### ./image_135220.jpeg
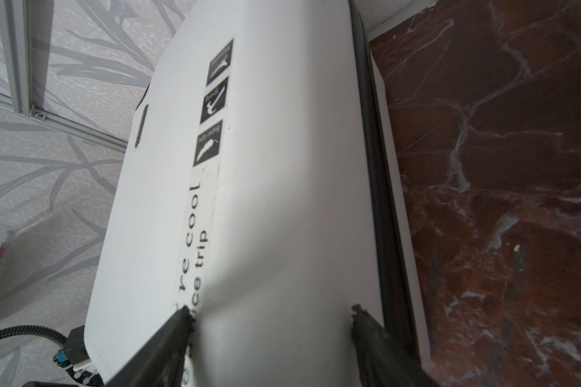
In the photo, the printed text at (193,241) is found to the left of the gripper.
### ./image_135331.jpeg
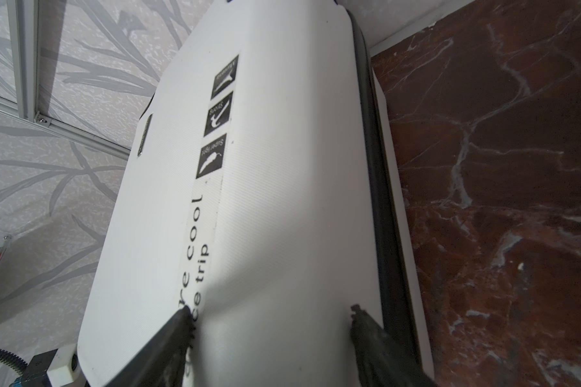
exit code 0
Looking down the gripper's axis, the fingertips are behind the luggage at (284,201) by 22mm.
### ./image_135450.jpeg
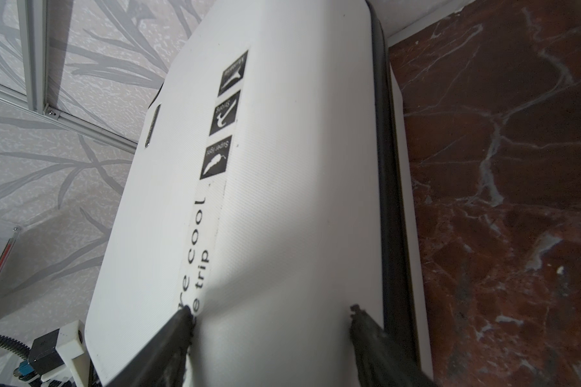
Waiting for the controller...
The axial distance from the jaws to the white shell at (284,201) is 20mm.
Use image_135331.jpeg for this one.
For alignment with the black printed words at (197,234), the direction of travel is left.
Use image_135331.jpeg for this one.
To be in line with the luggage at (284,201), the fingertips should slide 9mm right.
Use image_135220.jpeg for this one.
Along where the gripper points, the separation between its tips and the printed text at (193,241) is 25mm.
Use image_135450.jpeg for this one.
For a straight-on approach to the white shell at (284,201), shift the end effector 9mm right and 44mm up.
